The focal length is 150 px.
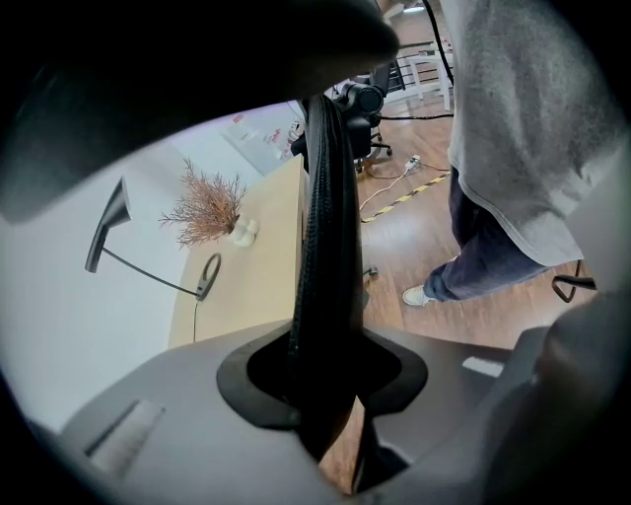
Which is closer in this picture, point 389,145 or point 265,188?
point 265,188

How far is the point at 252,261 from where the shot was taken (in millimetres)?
412

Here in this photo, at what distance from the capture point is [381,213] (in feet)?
3.60

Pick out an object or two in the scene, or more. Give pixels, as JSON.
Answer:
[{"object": "backrest", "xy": [355, 100]}]

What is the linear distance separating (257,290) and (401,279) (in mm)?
823

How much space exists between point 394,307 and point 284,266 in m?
0.76

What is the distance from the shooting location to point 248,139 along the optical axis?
51.45 inches

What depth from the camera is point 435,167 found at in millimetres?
989

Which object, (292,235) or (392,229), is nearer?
(292,235)

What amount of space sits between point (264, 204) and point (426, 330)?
998mm

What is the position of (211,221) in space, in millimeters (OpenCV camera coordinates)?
(-281, -72, 345)

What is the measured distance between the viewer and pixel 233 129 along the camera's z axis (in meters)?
1.19

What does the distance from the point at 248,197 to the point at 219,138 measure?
1.07m

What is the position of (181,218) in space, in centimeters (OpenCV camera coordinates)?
(-37.5, -8.3, 32.6)

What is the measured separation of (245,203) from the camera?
620mm

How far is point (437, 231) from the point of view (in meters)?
0.82

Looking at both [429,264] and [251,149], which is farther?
[251,149]

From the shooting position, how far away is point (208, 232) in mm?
354
